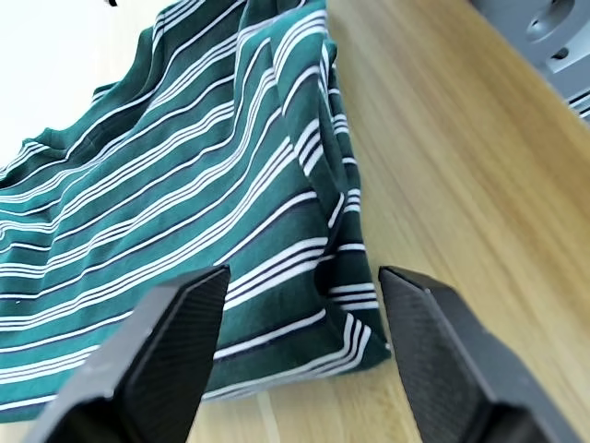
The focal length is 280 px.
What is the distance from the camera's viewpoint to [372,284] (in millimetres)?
110

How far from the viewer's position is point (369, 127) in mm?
128

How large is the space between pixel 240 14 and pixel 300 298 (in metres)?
0.182

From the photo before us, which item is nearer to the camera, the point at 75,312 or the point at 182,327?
the point at 182,327

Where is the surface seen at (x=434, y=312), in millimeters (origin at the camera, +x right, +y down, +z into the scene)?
(31, 16, 64)

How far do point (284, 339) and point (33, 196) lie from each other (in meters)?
0.263

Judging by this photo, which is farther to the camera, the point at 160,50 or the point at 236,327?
the point at 160,50

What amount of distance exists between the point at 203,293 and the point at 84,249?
0.167 metres

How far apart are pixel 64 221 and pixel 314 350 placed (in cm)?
21.6

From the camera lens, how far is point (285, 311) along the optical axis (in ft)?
0.345

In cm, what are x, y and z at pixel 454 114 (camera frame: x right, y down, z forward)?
(6.5, -5.3, 11.7)

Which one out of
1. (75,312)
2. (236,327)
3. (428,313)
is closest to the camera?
(428,313)

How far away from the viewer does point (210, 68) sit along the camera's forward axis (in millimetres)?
180

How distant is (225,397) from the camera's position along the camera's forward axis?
12.0 cm

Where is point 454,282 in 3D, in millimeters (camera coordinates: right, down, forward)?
(58, 16, 104)

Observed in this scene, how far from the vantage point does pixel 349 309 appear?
108 millimetres

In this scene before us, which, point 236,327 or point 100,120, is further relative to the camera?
point 100,120

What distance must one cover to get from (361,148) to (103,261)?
0.564ft

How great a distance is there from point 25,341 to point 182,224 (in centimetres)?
14.7

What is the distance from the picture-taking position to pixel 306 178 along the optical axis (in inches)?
4.39

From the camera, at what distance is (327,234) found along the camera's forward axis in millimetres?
108

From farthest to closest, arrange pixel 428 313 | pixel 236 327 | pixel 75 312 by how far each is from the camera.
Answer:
pixel 75 312
pixel 236 327
pixel 428 313

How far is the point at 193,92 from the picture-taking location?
0.183 metres
